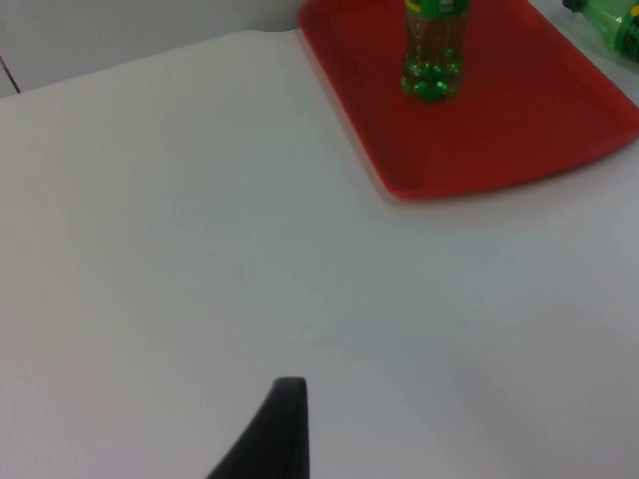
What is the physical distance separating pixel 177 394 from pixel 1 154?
34.9 cm

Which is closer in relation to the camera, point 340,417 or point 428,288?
point 340,417

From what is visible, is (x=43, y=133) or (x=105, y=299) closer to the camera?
(x=105, y=299)

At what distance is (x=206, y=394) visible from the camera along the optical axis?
0.437 meters

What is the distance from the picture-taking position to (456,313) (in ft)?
1.528

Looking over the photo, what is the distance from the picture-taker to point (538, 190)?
21.33 inches

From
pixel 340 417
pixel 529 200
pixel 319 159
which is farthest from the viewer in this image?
pixel 319 159

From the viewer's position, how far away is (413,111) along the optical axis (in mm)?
618

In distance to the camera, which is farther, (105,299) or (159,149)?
(159,149)

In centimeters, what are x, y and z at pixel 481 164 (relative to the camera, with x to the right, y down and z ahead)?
(14.5, -7.9, 56.3)

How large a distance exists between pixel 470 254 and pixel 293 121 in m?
0.239

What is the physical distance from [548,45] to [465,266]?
32.4 cm

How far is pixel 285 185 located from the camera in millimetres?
567

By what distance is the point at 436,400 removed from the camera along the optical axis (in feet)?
1.386

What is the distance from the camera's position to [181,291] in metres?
0.496

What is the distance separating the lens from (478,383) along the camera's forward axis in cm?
42.8

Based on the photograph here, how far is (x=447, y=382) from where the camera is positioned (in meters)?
0.430

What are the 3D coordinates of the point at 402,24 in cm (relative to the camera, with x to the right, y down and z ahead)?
(9.3, -26.5, 72.2)

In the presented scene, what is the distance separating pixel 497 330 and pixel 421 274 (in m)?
0.074

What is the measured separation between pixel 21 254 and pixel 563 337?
44.7 centimetres

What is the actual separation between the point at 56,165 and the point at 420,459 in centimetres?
44.3

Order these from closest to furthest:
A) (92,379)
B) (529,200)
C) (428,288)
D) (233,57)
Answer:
(92,379) → (428,288) → (529,200) → (233,57)

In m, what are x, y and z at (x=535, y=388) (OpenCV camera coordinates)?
(0.146, 0.095, 0.423)
